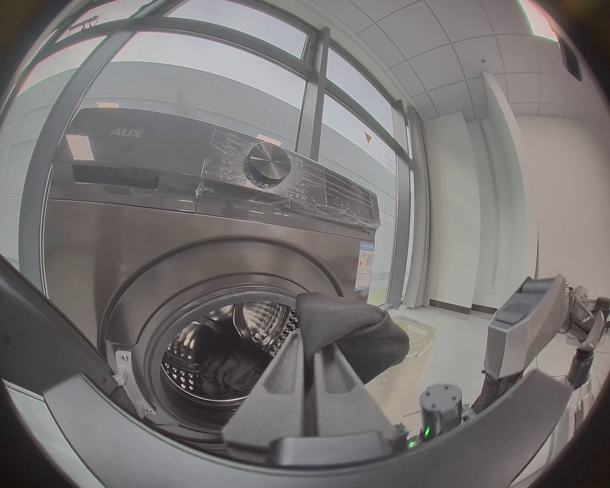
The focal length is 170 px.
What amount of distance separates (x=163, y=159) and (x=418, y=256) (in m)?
2.278

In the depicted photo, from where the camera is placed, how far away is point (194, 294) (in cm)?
17.4

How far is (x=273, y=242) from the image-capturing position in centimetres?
22.5

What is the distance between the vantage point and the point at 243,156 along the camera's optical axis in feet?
0.613

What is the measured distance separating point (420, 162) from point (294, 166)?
95.30 inches

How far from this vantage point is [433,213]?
1.848 m

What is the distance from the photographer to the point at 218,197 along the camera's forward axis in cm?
17.3

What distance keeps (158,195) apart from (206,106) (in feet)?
3.010

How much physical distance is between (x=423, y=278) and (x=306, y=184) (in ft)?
7.230

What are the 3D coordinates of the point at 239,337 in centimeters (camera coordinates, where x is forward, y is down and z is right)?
(45.8, 30.0, -20.5)

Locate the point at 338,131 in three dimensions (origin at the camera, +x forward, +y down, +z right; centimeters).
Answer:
(116.5, -90.5, 27.7)

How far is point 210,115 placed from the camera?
66.0 cm

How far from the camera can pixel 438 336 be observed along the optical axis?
3.472 ft

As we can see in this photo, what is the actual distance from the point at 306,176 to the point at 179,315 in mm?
261

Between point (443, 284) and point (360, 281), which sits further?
point (443, 284)

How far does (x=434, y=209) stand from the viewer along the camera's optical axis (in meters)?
1.847

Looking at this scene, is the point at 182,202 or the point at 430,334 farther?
the point at 430,334

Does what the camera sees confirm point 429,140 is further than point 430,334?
Yes

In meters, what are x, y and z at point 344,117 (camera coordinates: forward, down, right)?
(1.214, -1.109, 0.358)

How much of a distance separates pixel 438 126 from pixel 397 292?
8.476 ft

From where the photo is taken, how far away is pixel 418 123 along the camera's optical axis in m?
1.830

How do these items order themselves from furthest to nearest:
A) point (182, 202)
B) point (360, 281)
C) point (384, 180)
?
point (384, 180), point (360, 281), point (182, 202)

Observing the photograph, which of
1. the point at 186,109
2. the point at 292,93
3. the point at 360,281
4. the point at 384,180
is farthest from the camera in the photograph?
the point at 384,180
